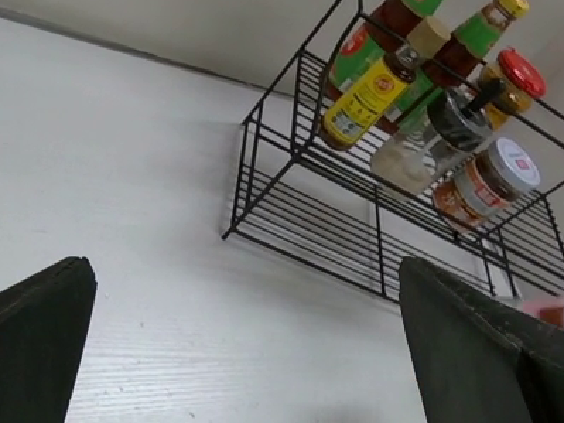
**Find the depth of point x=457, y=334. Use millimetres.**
106 mm

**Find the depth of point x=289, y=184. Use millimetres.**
713 mm

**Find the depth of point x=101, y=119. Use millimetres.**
598 mm

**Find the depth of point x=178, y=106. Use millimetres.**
681 mm

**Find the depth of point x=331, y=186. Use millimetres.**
762 mm

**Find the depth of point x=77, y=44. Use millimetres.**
641 mm

